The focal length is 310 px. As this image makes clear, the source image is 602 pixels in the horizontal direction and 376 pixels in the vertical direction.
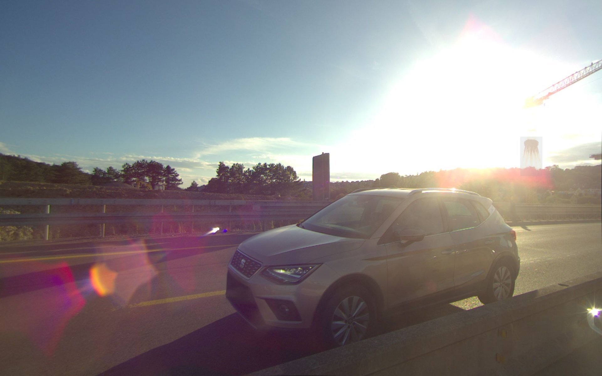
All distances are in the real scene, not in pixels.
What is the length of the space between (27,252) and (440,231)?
27.1ft

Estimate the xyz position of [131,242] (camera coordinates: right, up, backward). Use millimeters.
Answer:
(-4474, -1311, -8043)

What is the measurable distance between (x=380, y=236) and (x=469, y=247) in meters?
1.24

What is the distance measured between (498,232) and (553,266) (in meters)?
3.49

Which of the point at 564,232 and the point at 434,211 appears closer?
the point at 434,211

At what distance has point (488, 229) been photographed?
3979 millimetres

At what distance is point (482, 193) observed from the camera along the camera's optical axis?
4.38 m

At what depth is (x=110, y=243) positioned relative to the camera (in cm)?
784

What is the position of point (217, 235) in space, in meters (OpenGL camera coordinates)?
(-2.66, -1.35, -9.59)

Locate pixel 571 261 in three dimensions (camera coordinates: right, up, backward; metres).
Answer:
(5.99, -1.53, -6.91)

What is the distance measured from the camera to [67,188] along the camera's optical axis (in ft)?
49.7

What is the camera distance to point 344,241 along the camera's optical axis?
3.39 metres

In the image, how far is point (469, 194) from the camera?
4160mm

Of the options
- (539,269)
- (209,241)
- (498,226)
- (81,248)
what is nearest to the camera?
(498,226)

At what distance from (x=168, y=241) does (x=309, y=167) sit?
7.47 metres

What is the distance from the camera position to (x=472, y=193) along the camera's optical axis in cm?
419

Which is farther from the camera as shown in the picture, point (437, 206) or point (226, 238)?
point (226, 238)

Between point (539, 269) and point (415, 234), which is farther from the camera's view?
point (539, 269)

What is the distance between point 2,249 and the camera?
22.8 ft

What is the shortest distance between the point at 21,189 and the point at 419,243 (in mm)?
17833

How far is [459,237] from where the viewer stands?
3646mm

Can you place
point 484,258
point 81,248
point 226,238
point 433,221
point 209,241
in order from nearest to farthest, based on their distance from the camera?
1. point 433,221
2. point 484,258
3. point 81,248
4. point 209,241
5. point 226,238

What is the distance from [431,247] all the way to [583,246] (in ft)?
28.4
